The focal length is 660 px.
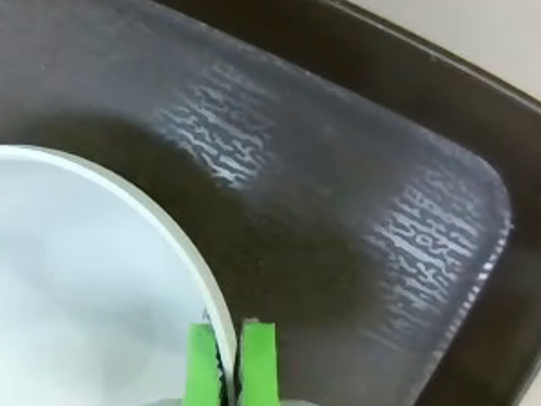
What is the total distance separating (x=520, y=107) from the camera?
6.32 inches

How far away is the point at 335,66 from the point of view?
0.178m

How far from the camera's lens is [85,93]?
187mm

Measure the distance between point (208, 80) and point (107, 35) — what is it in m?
0.033

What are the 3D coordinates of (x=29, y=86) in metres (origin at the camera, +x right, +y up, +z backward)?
(-0.072, 0.035, -0.187)

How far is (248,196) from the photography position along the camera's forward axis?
0.191 metres

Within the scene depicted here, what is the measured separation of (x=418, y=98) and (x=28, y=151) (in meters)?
0.103

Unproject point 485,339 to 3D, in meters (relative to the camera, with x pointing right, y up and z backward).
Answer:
(0.065, -0.041, -0.188)

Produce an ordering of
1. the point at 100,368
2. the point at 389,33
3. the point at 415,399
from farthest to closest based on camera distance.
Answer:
the point at 415,399 → the point at 100,368 → the point at 389,33

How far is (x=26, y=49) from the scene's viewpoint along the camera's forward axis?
185mm

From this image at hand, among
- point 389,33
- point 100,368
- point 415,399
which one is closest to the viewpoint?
point 389,33

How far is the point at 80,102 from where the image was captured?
0.187 metres

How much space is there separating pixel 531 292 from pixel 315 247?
0.213 feet

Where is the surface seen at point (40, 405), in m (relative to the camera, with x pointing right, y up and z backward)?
(-0.067, -0.060, -0.180)

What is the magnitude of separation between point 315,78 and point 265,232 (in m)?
0.047

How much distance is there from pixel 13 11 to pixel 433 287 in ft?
0.500

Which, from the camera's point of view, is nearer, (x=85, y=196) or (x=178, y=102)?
(x=85, y=196)

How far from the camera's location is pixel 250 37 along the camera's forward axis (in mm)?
180

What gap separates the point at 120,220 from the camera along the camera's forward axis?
16.5 centimetres

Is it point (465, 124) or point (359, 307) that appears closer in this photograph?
point (465, 124)

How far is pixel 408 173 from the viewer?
18.9 cm
